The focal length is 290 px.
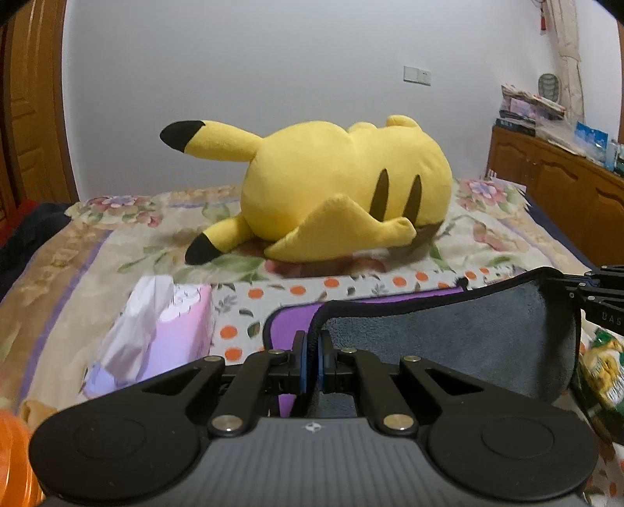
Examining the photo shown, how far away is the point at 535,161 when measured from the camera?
115.5 centimetres

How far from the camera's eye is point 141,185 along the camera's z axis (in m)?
1.36

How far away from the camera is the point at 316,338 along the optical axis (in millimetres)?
135

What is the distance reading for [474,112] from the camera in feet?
4.52

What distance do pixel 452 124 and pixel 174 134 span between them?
1601 mm

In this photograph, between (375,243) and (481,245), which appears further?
(481,245)

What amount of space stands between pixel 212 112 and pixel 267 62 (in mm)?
371

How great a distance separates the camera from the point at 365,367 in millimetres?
91

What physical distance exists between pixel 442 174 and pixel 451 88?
4.386ft

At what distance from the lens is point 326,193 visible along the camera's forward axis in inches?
16.49

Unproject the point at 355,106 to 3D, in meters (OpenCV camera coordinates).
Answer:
(0.208, -0.843, 1.323)

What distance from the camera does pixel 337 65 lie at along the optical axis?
46.79 inches

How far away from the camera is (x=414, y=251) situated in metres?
0.54

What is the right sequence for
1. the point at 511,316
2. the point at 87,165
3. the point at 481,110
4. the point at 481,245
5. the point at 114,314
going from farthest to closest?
the point at 481,110, the point at 87,165, the point at 481,245, the point at 114,314, the point at 511,316

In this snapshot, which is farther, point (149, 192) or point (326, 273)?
point (149, 192)

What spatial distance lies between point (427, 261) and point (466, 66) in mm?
1526

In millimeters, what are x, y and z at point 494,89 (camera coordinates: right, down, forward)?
(1121, -1121, 1290)

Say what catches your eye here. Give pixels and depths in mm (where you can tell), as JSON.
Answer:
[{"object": "pink tissue pack", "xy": [156, 332], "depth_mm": 229}, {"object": "towel", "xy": [449, 343], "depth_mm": 197}, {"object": "floral bedspread", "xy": [98, 250], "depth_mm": 453}, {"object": "yellow Pikachu plush", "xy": [343, 187]}]
